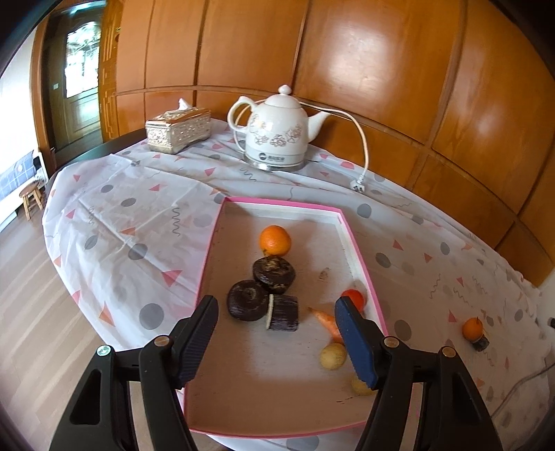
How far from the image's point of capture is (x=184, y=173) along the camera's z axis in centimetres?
41.1

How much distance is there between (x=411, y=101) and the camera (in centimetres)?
35.0

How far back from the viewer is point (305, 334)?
0.671 feet

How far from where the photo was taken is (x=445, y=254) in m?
0.360

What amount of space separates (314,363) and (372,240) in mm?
233

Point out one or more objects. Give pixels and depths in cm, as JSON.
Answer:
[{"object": "pink tray", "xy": [211, 254], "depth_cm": 24.5}]

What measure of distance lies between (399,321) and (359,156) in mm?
432

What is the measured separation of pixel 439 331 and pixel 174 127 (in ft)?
2.256

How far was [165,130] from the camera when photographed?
43.6cm

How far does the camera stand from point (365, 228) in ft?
1.176

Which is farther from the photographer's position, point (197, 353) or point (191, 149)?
point (191, 149)

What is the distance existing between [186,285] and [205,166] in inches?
12.06

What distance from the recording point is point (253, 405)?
146 mm

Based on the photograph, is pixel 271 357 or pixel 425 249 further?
pixel 425 249

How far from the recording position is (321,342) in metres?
0.200

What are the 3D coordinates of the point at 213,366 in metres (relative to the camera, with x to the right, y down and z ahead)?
(-0.058, 0.115, 0.166)

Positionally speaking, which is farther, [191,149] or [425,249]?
[191,149]

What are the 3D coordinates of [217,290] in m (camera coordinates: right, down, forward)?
(-0.065, 0.054, 0.227)
